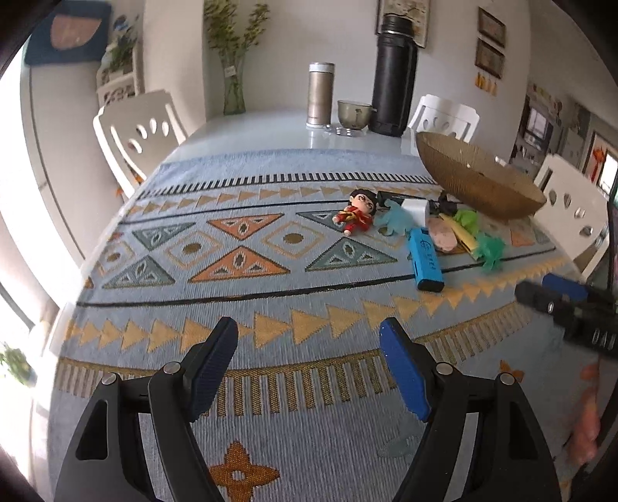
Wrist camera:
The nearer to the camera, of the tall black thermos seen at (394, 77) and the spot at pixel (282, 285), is the spot at pixel (282, 285).
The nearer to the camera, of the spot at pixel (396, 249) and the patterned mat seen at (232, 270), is the patterned mat seen at (232, 270).
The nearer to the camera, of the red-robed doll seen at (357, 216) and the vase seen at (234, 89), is the red-robed doll.
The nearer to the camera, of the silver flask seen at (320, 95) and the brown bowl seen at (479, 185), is the brown bowl.
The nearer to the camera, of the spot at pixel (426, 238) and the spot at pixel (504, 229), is the spot at pixel (426, 238).
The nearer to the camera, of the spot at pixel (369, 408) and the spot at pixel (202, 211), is the spot at pixel (369, 408).
